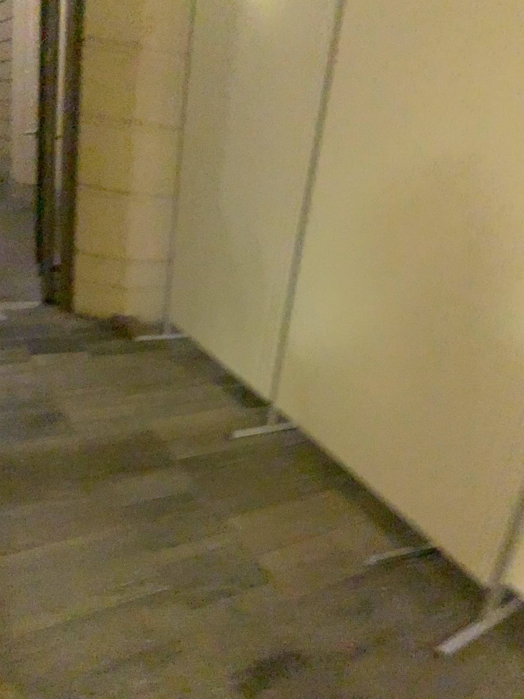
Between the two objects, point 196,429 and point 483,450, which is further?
point 196,429

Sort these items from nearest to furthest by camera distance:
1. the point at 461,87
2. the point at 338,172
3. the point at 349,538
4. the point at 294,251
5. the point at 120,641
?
the point at 120,641 → the point at 461,87 → the point at 349,538 → the point at 338,172 → the point at 294,251

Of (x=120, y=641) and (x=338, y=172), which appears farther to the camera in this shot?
(x=338, y=172)

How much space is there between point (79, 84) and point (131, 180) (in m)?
0.61

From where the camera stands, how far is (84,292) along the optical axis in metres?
3.77

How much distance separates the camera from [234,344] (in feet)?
9.61

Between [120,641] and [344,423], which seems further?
[344,423]

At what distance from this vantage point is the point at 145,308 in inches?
151

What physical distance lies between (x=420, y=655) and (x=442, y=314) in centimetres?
97

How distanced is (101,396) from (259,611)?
144 cm

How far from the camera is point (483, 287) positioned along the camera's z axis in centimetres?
165

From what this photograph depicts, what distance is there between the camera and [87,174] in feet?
11.6

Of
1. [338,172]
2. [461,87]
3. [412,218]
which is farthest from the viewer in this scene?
[338,172]

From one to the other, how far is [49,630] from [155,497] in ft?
2.11

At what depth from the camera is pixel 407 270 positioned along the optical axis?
1902 mm

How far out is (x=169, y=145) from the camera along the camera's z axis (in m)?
3.47

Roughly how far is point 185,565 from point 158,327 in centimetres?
215

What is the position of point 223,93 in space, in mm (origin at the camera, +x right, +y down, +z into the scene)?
(-183, -1221, 2842)

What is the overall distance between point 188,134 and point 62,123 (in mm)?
902

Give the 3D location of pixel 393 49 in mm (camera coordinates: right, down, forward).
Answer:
(431, -954, 1890)

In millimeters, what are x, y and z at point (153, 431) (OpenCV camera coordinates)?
(-471, 390, 2521)

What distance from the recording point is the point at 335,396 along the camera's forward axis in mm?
2256

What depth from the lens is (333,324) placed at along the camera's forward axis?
7.38ft
